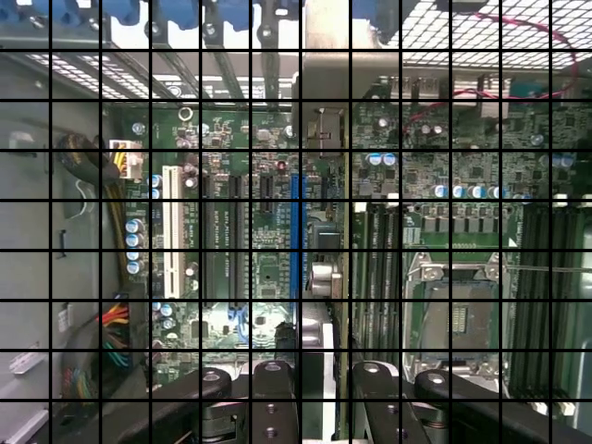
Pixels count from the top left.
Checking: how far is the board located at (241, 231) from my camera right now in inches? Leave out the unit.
9.6
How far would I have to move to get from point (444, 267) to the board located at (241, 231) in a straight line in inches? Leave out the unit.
5.5
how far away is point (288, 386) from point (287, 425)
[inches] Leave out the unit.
0.8
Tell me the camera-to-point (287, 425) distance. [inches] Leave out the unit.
3.1
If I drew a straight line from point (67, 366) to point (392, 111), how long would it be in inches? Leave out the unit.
9.5
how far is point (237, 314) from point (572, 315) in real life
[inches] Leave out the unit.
9.6
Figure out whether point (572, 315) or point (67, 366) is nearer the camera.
point (67, 366)
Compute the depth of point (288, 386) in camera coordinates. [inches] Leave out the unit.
3.8
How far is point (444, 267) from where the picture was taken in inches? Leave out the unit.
9.9
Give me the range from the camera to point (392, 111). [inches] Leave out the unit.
9.5
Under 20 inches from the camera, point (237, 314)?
yes
